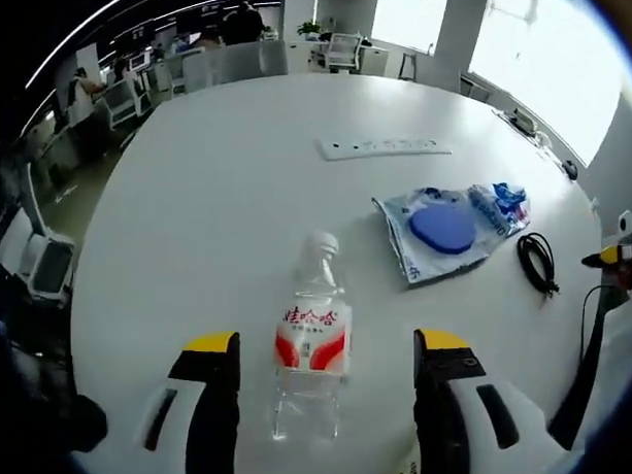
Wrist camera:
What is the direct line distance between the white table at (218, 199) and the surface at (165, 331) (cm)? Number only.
17.5
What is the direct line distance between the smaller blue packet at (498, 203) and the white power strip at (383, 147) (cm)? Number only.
22.4
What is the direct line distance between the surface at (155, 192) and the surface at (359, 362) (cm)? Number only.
35.9
